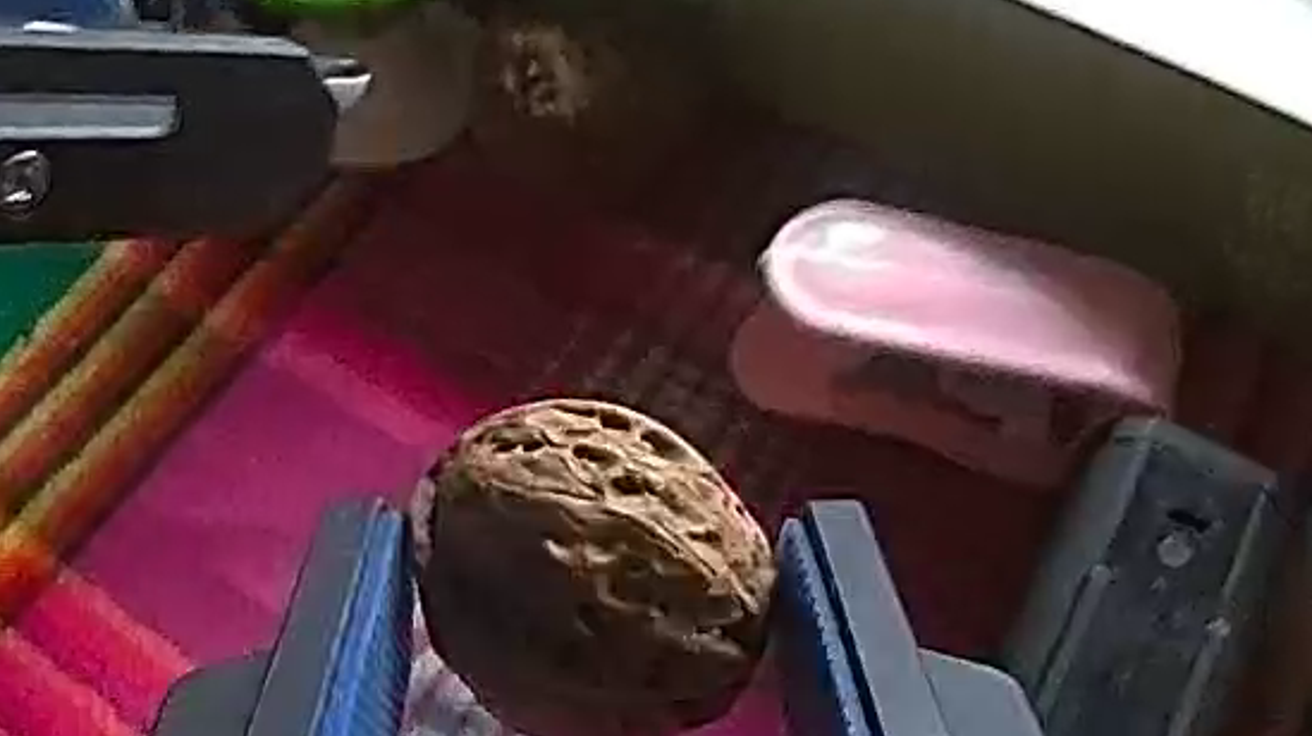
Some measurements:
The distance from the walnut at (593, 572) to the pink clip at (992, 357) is 6 cm.
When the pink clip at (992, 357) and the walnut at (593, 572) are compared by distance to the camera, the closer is the walnut.
